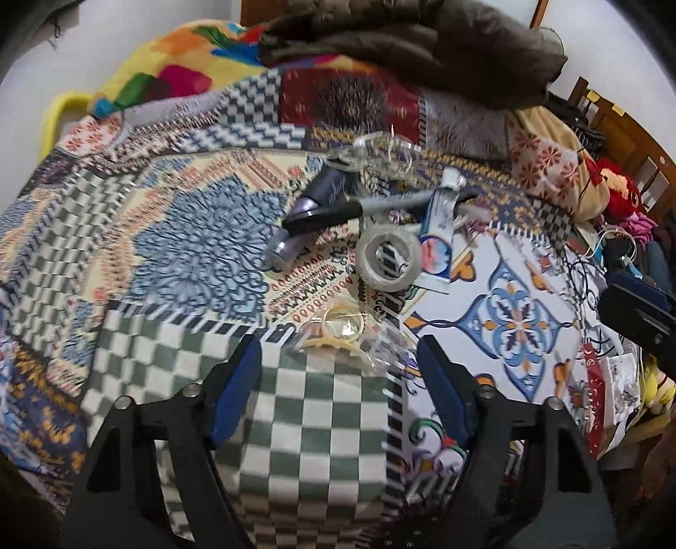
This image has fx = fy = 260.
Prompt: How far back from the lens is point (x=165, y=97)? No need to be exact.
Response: About 32 centimeters.

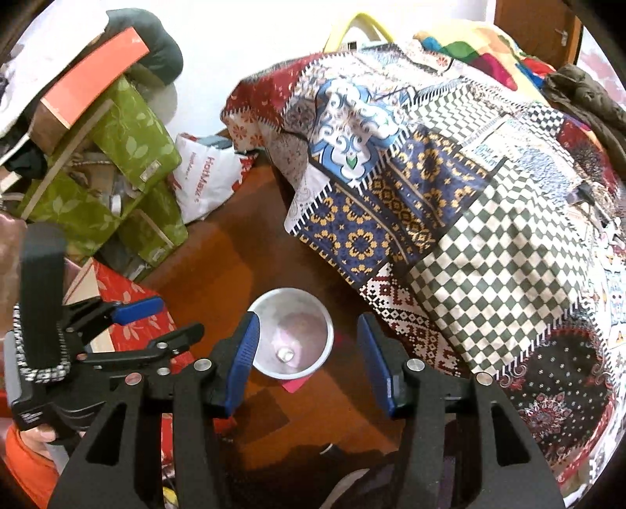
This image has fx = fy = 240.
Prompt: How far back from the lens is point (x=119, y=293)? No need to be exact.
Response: About 49 centimeters.

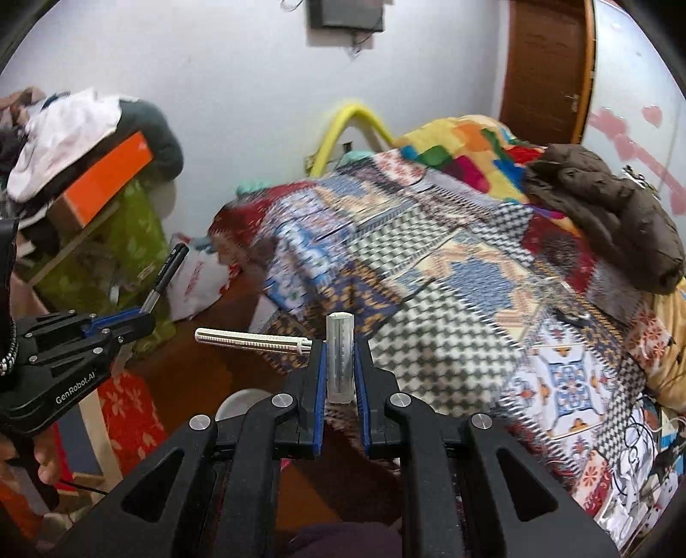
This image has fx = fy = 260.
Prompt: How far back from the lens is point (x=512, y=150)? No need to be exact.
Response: About 72 centimeters.

